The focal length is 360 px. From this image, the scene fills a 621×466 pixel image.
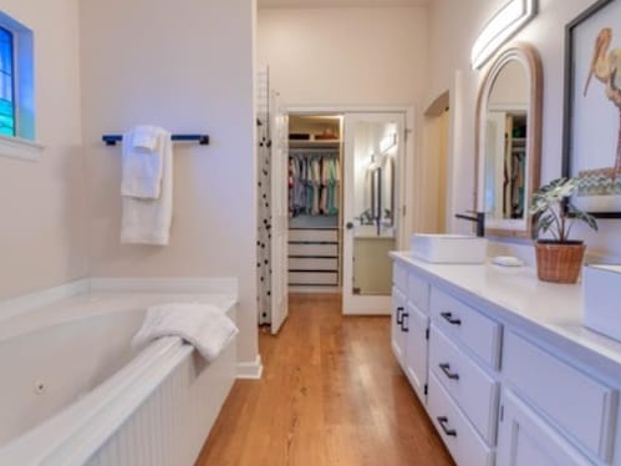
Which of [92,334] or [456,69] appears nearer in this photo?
[92,334]

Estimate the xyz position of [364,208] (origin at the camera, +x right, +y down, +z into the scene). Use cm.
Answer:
(53, -24, 354)

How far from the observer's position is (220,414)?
189 centimetres

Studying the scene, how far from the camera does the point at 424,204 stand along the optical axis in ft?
11.0

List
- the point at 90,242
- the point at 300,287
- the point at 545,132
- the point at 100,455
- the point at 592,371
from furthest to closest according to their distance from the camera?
the point at 300,287
the point at 90,242
the point at 545,132
the point at 100,455
the point at 592,371

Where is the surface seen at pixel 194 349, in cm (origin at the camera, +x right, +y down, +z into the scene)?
(-46, 46, 145)

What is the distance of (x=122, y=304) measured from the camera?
200 centimetres

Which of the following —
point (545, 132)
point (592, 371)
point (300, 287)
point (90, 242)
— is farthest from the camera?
point (300, 287)

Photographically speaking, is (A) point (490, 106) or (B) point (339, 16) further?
(B) point (339, 16)

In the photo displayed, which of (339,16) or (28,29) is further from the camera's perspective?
(339,16)

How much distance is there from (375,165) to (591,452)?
3037mm

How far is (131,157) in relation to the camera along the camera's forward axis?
208 centimetres

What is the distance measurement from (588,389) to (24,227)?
7.51 feet

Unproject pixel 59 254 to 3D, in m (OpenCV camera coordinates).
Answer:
(-1.41, 0.12, 2.08)

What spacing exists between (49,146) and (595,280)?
244 centimetres

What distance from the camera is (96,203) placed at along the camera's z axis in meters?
2.27

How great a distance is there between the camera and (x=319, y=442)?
164 centimetres

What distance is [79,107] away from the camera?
2219mm

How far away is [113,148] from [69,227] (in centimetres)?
53

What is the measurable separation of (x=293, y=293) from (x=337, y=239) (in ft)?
2.84

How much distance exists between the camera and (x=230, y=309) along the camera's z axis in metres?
2.05

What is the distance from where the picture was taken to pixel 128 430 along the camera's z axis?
3.19 feet

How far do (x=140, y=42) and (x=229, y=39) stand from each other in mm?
544
